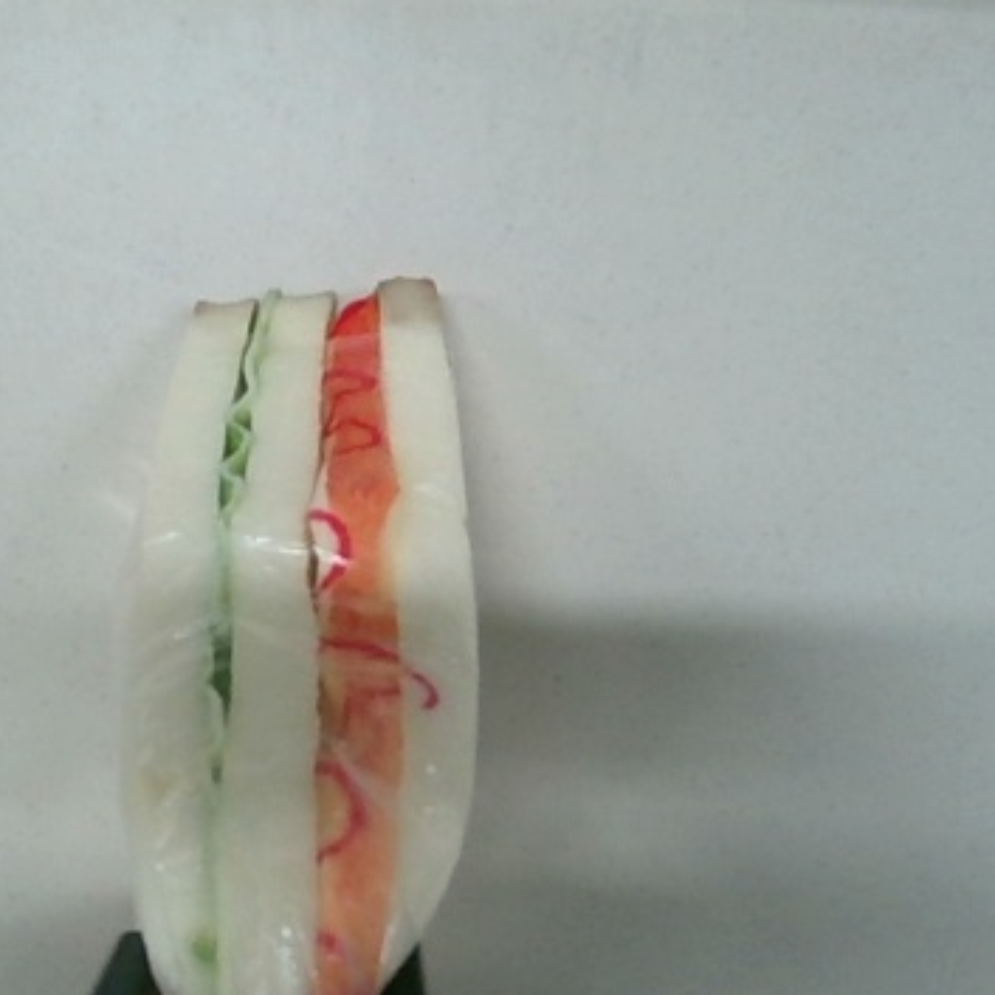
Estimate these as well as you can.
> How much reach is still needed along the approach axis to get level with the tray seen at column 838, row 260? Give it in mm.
61
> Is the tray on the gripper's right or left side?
right
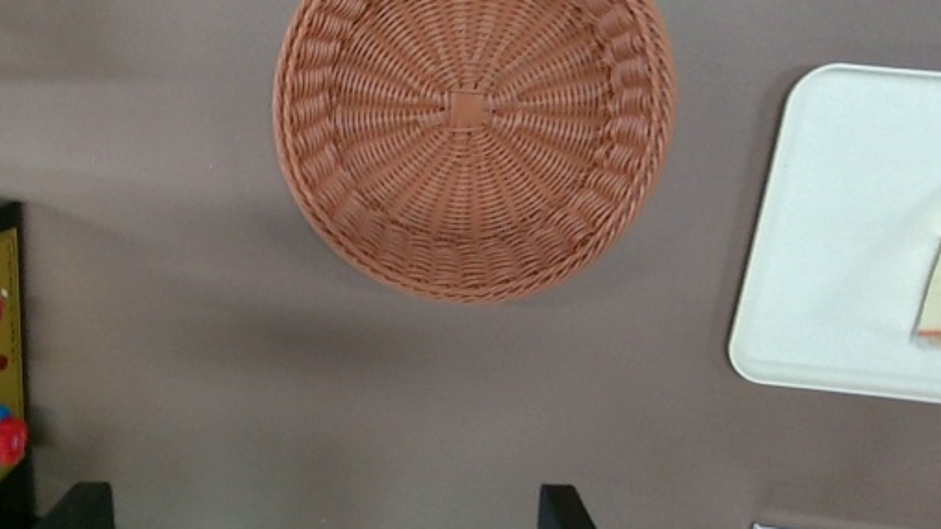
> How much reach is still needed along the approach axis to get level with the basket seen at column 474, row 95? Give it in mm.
424
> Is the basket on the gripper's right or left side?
right
